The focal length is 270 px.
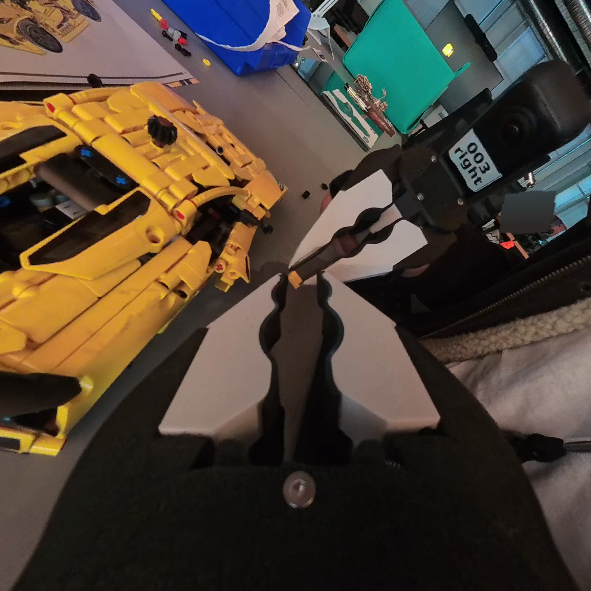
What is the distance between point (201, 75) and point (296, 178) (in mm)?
168

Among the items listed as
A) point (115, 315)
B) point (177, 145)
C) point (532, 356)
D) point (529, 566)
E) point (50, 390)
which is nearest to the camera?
point (529, 566)

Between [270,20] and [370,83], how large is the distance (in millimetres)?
966

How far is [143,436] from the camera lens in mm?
63

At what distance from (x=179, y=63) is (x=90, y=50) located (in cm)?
11.5

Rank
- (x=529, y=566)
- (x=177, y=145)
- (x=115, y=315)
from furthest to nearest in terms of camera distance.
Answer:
(x=177, y=145), (x=115, y=315), (x=529, y=566)

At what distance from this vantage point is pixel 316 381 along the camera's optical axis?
0.682ft

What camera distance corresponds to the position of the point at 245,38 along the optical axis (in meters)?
0.377

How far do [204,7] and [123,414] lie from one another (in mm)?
515

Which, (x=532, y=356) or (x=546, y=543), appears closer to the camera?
(x=546, y=543)

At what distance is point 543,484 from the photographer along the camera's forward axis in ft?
0.481

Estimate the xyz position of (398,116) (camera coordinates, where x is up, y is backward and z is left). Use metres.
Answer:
(0.770, -1.172, -0.447)

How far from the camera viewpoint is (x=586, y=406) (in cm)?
15.3

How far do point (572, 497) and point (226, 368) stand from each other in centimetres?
19.3

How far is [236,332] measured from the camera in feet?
0.305

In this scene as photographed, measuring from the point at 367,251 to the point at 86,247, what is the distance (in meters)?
0.145

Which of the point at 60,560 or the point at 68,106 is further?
the point at 68,106

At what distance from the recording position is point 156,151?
14.1 centimetres

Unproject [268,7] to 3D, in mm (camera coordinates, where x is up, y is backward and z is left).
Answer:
(356, -345, 32)

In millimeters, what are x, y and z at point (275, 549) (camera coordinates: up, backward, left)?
(-40, -42, 3)

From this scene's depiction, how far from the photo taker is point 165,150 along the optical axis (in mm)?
145

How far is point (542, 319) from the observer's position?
20.2cm
